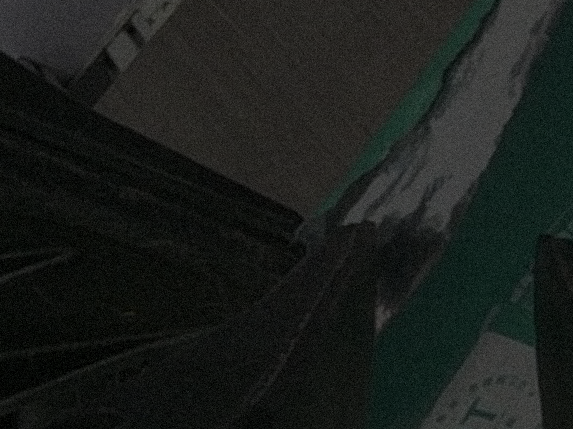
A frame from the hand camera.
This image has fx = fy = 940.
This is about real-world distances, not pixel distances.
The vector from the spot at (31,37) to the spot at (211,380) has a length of 0.705 meters.
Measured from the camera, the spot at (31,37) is 0.754 meters away.
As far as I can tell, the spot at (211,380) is 0.090 meters from the camera.
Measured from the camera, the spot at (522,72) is 0.138 meters away.
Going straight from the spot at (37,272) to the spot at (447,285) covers 0.068 meters.
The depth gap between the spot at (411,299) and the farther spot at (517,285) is 0.036 meters.
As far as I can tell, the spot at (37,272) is 0.153 meters from the camera.
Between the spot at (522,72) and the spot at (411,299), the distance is 0.041 meters.
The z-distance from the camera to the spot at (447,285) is 0.170 meters.
